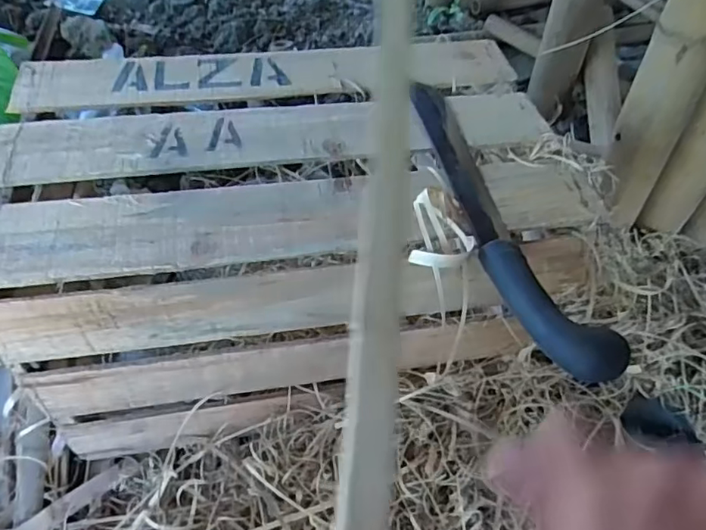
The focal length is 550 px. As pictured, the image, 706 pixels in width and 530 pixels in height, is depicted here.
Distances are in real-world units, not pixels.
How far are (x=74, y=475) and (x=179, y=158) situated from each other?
0.46 m

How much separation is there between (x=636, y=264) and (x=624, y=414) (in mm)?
266

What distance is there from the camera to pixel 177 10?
1.43 meters

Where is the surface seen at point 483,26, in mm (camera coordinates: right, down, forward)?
(314, -578, 1355)

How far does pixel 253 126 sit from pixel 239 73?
4.09 inches

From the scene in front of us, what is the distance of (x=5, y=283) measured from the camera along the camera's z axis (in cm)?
44.3

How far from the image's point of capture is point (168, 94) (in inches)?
24.53

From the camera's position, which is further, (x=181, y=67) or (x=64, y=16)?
(x=64, y=16)

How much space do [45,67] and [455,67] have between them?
0.48 m

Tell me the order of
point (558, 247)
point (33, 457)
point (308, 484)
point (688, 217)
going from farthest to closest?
point (688, 217) > point (33, 457) > point (308, 484) > point (558, 247)

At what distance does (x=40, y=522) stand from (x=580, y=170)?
2.382 ft

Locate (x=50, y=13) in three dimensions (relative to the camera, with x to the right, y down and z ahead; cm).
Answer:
(-74.0, -61.5, 131.9)

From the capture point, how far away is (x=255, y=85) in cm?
64.1

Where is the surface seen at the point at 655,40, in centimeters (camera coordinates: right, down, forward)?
(37.7, -28.0, 70.9)

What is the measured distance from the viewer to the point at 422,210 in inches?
19.08

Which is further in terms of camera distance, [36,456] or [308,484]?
[36,456]

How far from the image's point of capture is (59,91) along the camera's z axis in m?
0.60

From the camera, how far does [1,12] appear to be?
4.438ft

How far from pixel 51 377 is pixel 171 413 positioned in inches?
6.16

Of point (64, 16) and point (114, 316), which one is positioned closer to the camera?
point (114, 316)

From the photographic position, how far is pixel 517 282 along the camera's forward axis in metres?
0.46

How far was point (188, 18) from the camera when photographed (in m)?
1.41

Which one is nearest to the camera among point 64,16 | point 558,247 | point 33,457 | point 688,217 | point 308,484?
point 558,247
